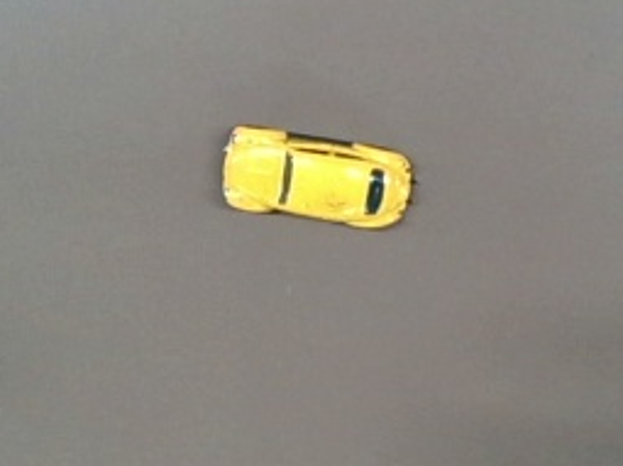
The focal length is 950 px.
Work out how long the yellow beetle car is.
About 10.4 centimeters
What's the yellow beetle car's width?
About 4.4 centimeters
